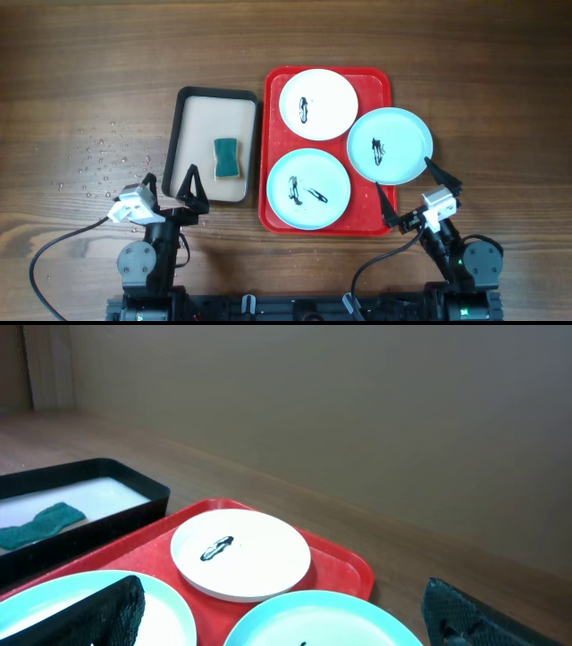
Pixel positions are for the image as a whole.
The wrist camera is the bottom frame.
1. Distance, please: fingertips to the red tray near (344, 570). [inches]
13.5
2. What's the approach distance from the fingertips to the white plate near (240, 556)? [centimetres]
24.7
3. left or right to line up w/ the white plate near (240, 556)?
left
